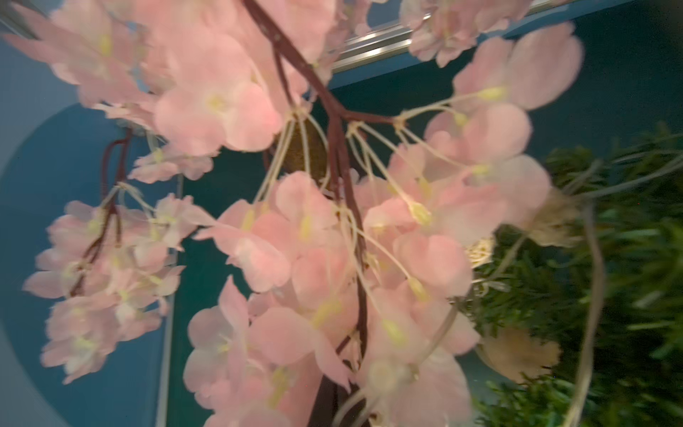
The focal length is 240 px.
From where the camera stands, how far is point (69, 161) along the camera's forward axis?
0.34m

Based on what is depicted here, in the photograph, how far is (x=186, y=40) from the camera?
7.0 cm

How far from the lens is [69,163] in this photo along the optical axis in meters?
0.34

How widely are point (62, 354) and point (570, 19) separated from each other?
0.73 meters

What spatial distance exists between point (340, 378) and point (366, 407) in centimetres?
1.1

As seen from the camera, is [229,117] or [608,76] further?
[608,76]

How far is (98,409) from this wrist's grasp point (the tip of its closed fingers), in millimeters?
478

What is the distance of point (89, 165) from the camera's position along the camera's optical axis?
36.6cm

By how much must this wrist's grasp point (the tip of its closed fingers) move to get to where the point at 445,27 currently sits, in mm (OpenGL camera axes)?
(77, 183, -74)

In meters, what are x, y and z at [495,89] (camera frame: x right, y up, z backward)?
(0.053, 0.043, -0.080)

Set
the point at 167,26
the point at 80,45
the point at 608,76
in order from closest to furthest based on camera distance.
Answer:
the point at 167,26
the point at 80,45
the point at 608,76

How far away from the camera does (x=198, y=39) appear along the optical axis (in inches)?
2.76

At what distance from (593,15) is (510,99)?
0.53m

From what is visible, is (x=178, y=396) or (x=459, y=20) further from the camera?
(x=178, y=396)

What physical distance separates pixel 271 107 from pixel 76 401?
1.635 feet

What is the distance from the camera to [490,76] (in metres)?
0.08

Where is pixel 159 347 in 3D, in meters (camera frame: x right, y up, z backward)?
(-0.301, -0.188, -0.402)

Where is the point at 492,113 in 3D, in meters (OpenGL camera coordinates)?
(0.051, 0.035, -0.079)

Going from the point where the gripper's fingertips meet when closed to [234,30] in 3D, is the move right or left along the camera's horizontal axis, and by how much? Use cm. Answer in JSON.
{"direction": "left", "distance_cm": 3.1}

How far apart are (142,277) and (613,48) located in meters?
0.65

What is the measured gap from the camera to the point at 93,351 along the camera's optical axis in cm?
17.7

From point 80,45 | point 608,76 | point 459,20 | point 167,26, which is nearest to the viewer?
point 167,26

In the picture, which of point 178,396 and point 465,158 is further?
point 178,396

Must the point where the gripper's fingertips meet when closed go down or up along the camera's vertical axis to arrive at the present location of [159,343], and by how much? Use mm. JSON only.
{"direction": "down", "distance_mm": 132}

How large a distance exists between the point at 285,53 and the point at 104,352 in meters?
0.24

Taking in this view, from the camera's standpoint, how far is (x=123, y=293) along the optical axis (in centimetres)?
17.8

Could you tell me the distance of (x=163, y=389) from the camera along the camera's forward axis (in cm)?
38.3
